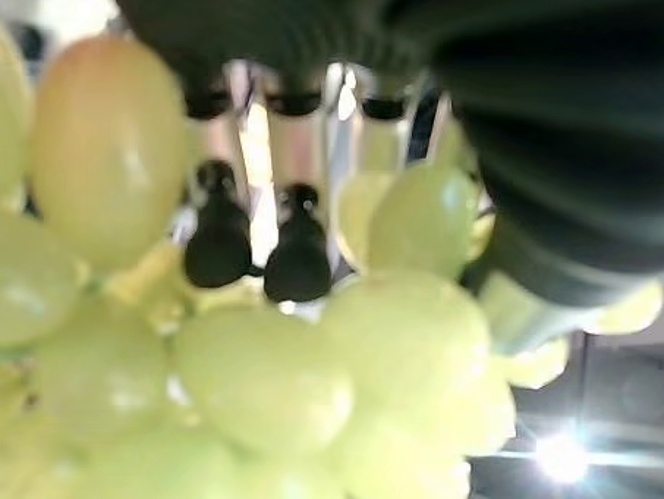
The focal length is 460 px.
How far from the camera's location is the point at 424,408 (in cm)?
8.0

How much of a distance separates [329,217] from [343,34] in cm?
5.5

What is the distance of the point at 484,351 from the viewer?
0.079 meters

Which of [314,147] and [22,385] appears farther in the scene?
[314,147]

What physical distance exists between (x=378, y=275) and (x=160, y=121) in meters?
0.044

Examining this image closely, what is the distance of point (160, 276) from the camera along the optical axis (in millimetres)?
99

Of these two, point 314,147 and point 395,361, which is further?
point 314,147

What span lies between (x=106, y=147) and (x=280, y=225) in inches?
2.03

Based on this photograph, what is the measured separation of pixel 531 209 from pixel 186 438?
64 mm

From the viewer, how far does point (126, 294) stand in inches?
3.60

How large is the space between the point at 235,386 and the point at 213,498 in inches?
0.70

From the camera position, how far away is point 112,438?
73mm

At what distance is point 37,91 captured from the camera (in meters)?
0.074

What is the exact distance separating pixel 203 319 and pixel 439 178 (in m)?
0.056

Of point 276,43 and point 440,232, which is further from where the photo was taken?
point 440,232

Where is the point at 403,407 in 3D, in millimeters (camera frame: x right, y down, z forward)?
(13, 28, 79)

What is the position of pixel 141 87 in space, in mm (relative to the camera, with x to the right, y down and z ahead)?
(-28, -24, 73)

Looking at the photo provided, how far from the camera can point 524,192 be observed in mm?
62

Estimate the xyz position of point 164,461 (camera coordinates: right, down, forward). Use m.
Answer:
(-0.027, 0.034, 0.070)

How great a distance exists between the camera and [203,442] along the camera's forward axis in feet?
0.242

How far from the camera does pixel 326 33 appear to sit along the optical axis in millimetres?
71
